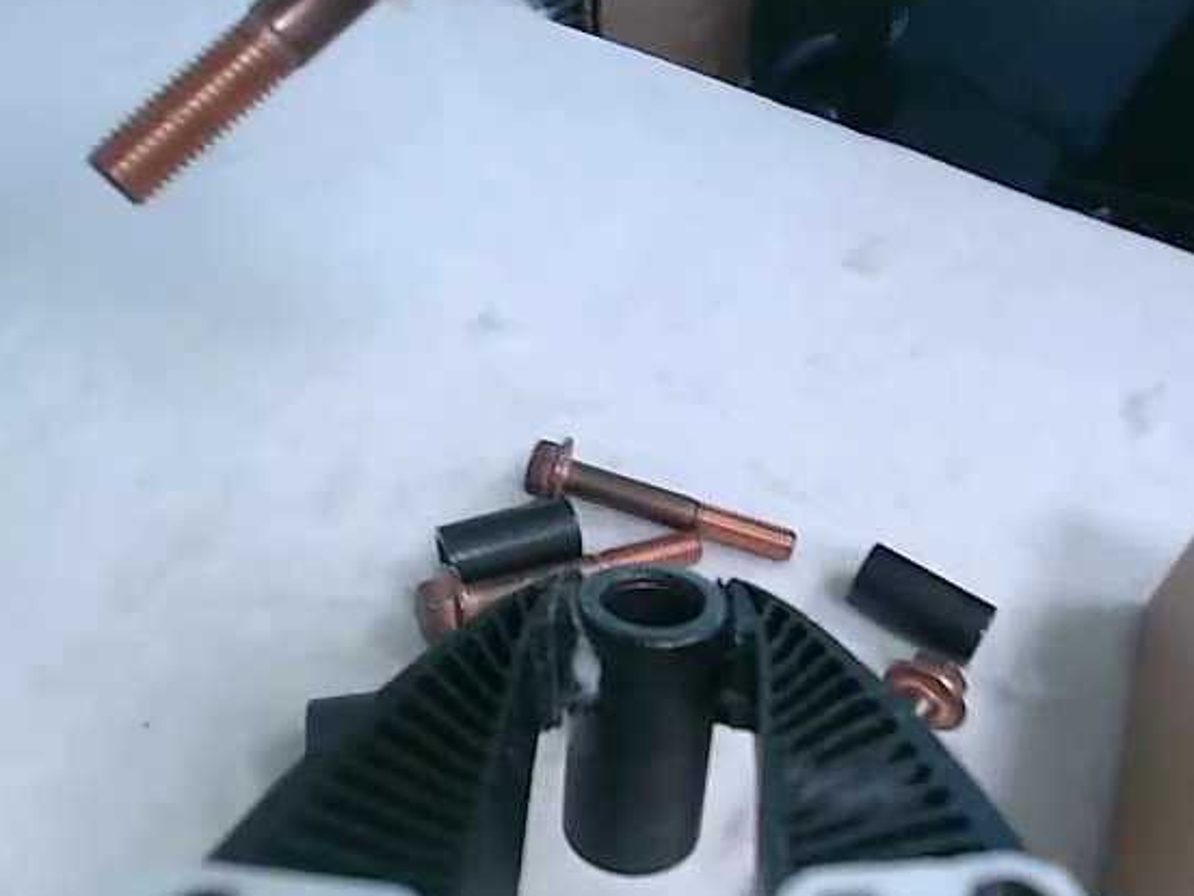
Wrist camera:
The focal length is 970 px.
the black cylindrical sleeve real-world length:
41mm
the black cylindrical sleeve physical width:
18mm
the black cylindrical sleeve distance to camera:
122mm
